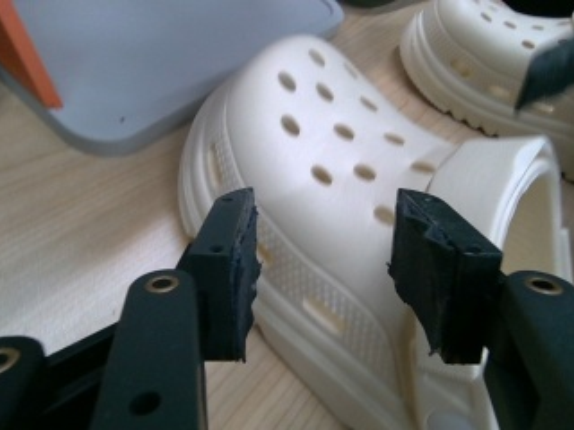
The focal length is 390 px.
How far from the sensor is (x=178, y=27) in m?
0.237

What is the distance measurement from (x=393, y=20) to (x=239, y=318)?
0.368m

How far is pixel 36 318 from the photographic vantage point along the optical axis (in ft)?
0.467

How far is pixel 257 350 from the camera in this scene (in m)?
0.166

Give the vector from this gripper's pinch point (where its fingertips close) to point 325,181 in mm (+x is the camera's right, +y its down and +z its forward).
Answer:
(5, -15, 37)

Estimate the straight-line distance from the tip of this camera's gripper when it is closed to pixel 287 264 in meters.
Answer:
0.039

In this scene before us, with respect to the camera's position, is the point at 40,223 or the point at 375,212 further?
the point at 40,223

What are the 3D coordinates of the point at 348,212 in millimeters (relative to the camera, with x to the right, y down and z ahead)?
(22, -1, 136)

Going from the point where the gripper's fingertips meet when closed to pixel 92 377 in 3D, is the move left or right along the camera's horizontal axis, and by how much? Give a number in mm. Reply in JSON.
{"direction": "left", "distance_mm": 42}

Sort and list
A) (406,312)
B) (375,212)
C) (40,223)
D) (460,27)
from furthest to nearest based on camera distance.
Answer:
(460,27) → (40,223) → (375,212) → (406,312)

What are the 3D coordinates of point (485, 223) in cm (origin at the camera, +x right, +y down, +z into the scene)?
(5.5, 0.2, 10.7)

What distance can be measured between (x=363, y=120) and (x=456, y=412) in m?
0.113

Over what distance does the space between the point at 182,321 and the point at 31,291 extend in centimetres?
11.6

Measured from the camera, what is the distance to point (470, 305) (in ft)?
0.246

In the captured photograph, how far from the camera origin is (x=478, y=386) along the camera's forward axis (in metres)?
0.096

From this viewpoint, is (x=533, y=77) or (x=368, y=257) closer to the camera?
(x=368, y=257)

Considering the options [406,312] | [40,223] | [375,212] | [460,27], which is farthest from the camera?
[460,27]

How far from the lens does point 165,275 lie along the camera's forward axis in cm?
7.4

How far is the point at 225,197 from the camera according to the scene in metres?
0.100

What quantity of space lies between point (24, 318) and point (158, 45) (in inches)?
6.34

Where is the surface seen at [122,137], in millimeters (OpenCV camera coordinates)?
(-77, -36, 181)

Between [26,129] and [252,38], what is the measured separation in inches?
5.82

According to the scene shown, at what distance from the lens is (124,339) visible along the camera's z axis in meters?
0.058

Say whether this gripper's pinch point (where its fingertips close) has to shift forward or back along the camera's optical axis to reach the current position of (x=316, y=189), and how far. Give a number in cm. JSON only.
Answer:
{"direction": "forward", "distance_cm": 3.2}

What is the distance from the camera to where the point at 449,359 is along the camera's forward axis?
8.0 centimetres

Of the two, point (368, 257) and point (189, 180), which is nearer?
point (368, 257)

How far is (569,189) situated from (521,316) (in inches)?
13.34
